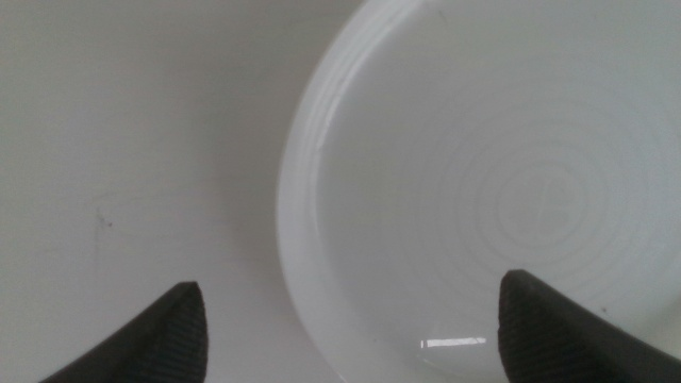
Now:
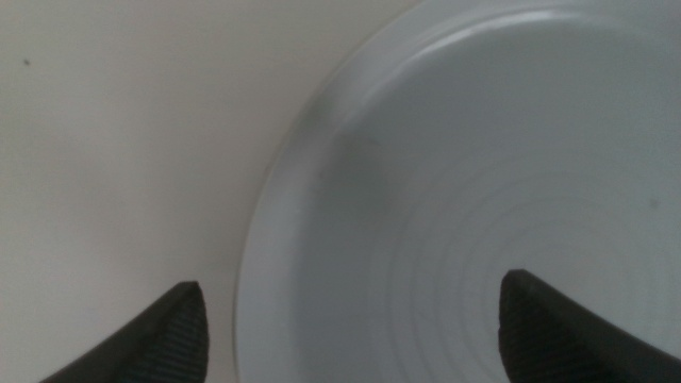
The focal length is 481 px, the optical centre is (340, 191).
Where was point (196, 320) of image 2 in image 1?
on the gripper
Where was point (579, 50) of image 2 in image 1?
out of view
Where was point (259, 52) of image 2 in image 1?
out of view
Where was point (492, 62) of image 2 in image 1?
out of view
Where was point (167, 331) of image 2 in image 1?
on the gripper
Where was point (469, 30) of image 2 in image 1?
out of view
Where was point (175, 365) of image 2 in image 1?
on the gripper
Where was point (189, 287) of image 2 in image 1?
on the gripper
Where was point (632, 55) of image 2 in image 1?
out of view
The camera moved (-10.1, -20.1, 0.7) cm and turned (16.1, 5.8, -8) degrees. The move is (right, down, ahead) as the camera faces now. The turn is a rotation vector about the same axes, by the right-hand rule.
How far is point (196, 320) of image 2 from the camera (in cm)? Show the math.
In image 1: it moves with the camera, so can't triangulate
Depth ≈ 11.1 cm
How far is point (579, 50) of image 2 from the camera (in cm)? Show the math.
In image 1: out of view, so can't triangulate
Depth ≈ 15.9 cm
